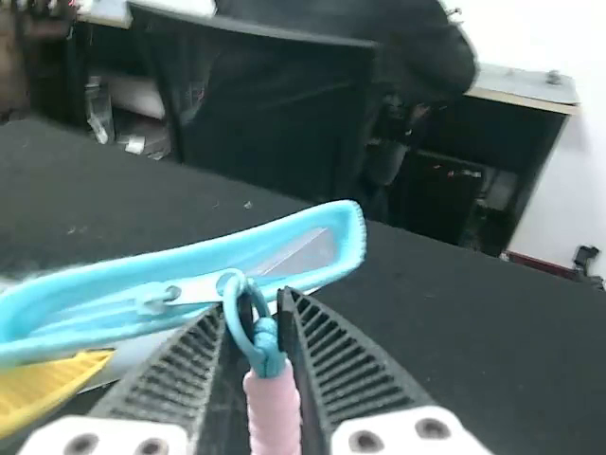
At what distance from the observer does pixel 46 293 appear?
0.143 metres

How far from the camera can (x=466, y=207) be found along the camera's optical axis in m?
1.432

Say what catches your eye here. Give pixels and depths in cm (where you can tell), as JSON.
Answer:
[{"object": "slider", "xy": [169, 294], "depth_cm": 14.6}, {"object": "pull cord", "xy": [257, 341]}]

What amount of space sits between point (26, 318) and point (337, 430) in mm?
119

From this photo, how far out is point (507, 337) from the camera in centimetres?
35.4

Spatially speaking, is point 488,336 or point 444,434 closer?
point 444,434

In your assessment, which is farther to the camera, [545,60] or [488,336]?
[545,60]

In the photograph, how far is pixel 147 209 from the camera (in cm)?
46.6

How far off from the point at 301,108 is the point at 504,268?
1.406 feet

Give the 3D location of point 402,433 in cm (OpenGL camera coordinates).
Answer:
(1.6, -3.6, -7.5)

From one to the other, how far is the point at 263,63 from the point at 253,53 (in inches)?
0.87

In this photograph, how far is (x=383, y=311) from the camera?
1.203 ft

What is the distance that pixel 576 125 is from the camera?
4.637 feet

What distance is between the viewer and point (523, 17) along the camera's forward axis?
1.429 meters

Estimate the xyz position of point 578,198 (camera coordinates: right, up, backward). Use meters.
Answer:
(0.923, 0.101, -1.478)

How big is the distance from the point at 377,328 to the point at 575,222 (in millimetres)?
1457

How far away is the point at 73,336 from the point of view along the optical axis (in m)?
0.145

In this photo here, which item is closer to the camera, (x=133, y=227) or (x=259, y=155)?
(x=133, y=227)
